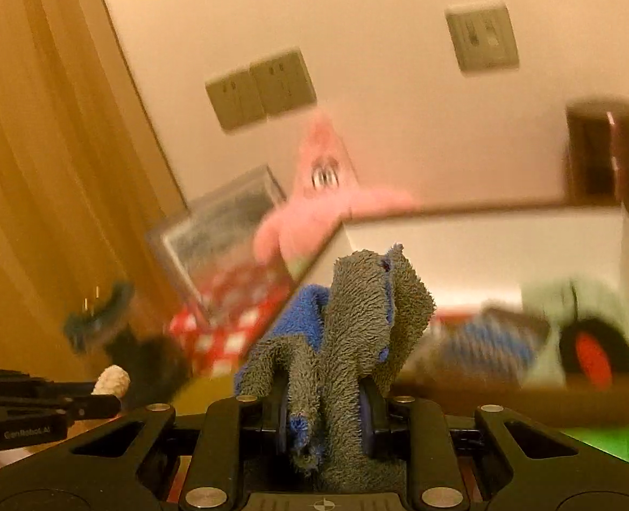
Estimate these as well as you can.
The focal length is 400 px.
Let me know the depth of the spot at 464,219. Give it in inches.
Somewhere near 16.8 in.
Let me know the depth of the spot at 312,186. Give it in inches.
Somewhere near 21.9 in.
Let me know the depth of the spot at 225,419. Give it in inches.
Somewhere near 3.2 in.
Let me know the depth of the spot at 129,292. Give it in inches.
Somewhere near 16.8 in.
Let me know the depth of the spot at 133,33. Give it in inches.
Somewhere near 23.0 in.
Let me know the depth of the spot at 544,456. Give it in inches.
Somewhere near 2.6 in.
